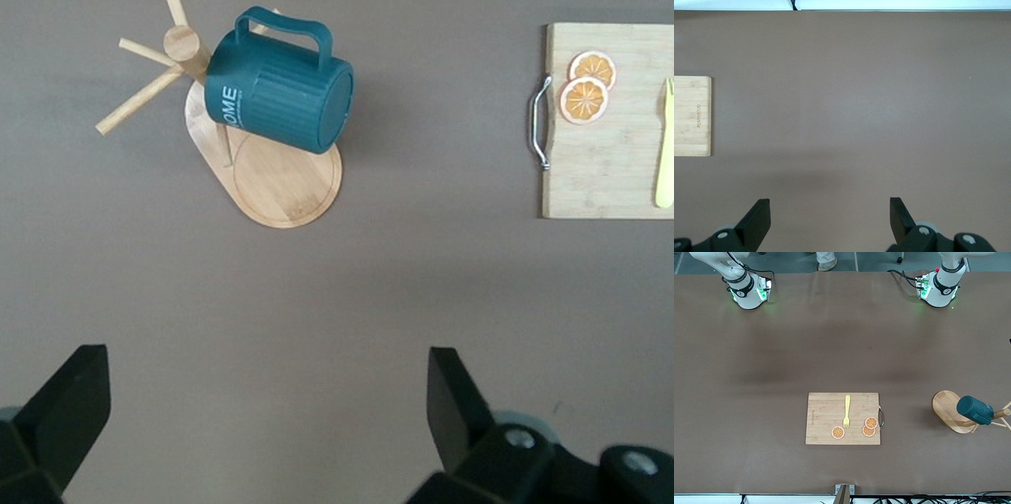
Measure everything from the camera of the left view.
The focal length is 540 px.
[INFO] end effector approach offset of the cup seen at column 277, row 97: 25 centimeters
